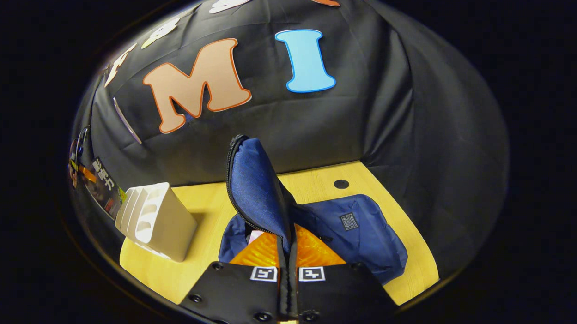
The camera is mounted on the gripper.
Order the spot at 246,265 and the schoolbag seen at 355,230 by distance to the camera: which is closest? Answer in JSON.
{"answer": "spot at 246,265"}
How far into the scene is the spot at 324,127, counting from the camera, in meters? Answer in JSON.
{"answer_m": 0.499}
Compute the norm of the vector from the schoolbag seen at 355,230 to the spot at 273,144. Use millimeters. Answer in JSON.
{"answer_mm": 412}
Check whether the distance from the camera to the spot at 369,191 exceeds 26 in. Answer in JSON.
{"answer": false}
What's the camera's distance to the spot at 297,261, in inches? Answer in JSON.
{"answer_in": 2.9}
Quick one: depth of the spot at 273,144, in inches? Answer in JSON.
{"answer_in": 20.9}
